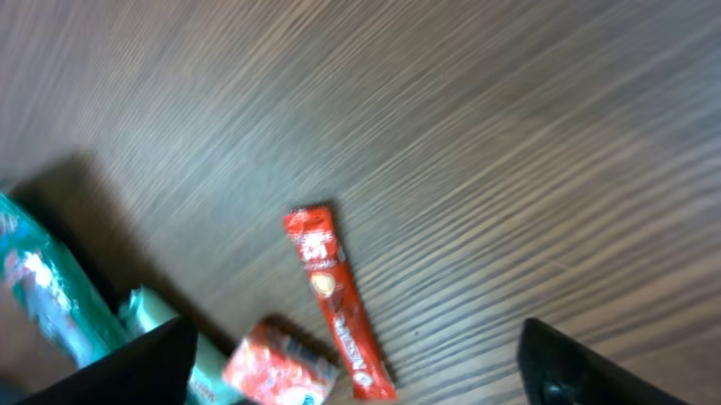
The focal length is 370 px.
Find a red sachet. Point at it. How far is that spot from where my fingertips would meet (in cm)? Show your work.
Where the fingertips would meet: at (356, 335), depth ≈ 9.5 cm
Red sachet: at (306, 223), depth ≈ 23.0 cm
Forward = object depth - fingertip depth = 23.0 - 9.5 = 13.5 cm
Right of the fingertips ≈ -3.1 cm
Down from the fingertips ≈ -2.1 cm
Total distance = √(forward² + right² + down²) = √(13.5² + (-3.1)² + (-2.1)²) = 14.0 cm
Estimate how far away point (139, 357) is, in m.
0.071
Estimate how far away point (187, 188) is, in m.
0.255
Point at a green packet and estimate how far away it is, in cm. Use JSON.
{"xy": [43, 276], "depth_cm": 26.0}
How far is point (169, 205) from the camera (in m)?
0.265
